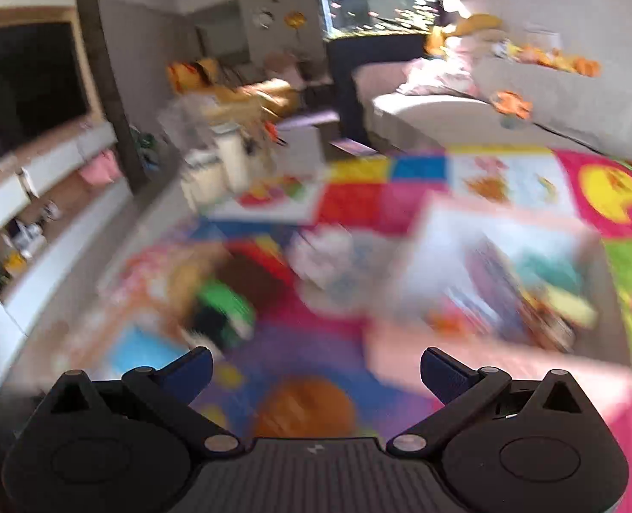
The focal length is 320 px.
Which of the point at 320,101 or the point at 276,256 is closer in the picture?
the point at 276,256

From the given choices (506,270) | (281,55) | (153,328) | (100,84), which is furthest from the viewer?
(281,55)

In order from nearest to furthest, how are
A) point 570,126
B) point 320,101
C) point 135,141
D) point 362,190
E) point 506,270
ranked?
point 506,270 < point 362,190 < point 570,126 < point 135,141 < point 320,101

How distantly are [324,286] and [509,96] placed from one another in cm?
141.3

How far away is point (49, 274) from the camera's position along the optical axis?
57.59 inches

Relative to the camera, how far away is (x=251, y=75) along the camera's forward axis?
4.187 m

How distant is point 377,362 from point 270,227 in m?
0.279

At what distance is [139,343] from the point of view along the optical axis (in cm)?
30.1

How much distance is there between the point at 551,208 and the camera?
1.173 ft

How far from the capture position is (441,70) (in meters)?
1.599

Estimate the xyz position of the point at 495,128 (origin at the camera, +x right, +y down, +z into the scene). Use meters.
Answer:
(0.698, -0.510, 1.040)

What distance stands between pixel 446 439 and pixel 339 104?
246.9 cm

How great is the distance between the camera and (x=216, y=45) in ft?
14.414

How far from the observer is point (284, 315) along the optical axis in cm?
31.1

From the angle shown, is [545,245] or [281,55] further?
[281,55]

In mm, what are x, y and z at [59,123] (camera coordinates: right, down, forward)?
(-1923, -1047, 1671)

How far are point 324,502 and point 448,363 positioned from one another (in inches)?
3.06

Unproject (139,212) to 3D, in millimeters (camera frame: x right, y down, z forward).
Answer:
(-1348, -353, 2168)

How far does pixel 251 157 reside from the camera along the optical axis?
2.750 feet

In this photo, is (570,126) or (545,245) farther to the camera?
(570,126)

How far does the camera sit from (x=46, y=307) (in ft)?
4.489

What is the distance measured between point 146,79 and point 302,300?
3.986 m

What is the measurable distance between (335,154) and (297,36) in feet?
13.564
